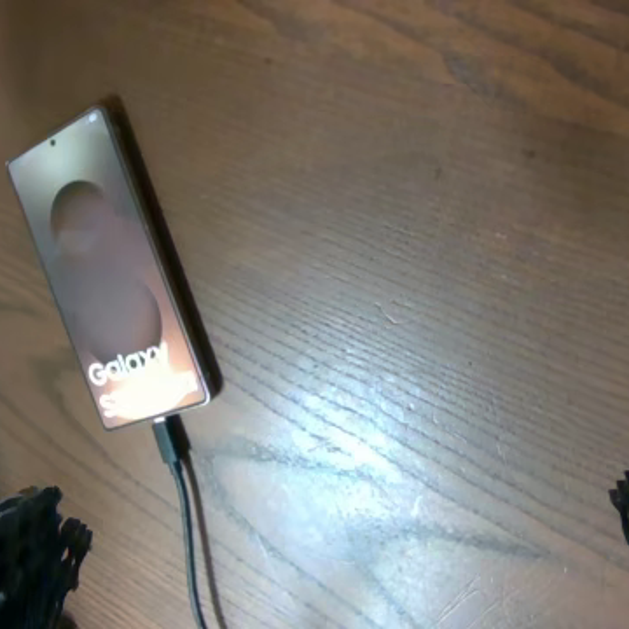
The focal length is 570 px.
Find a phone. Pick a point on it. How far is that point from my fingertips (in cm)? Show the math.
Where the fingertips would meet: at (320, 520), depth: about 9.5 cm
Phone: at (88, 201), depth: about 29.8 cm
Ahead = object depth - fingertip depth = 29.8 - 9.5 = 20.3 cm
Right of the fingertips: about -12.3 cm
Down from the fingertips: about -9.3 cm
Distance = sqrt(ahead^2 + right^2 + down^2) = sqrt(20.3^2 + (-12.3)^2 + (-9.3)^2) = 25.5 cm
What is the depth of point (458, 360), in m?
0.257
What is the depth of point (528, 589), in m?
0.263
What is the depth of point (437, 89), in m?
0.242
